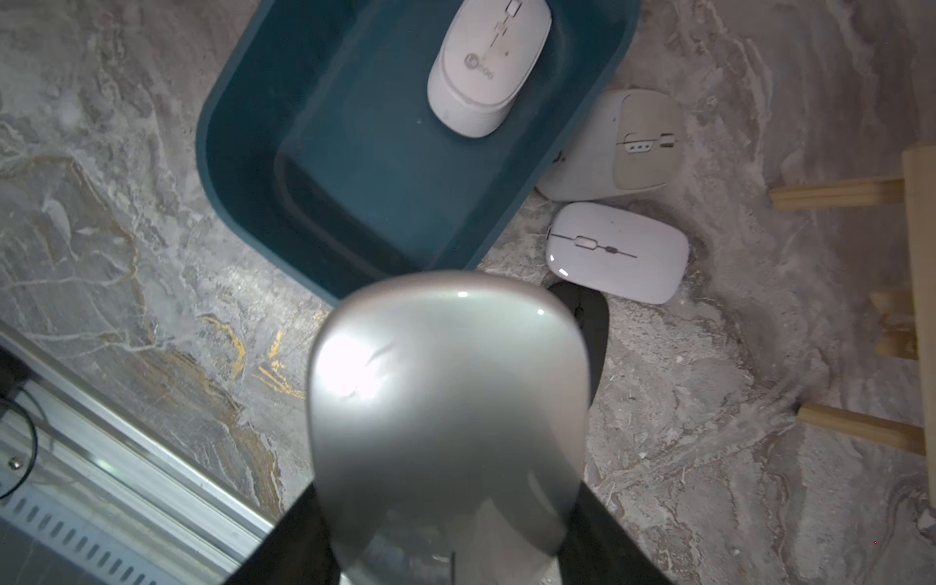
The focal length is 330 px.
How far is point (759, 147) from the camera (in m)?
0.258
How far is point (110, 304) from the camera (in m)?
0.248
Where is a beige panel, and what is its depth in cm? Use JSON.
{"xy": [647, 161], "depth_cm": 22.1}
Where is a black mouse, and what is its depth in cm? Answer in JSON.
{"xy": [591, 324], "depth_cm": 25.1}
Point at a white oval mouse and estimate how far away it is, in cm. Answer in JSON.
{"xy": [488, 66], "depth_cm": 20.6}
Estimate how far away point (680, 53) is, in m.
0.244
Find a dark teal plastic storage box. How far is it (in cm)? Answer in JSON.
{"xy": [238, 167], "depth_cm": 19.9}
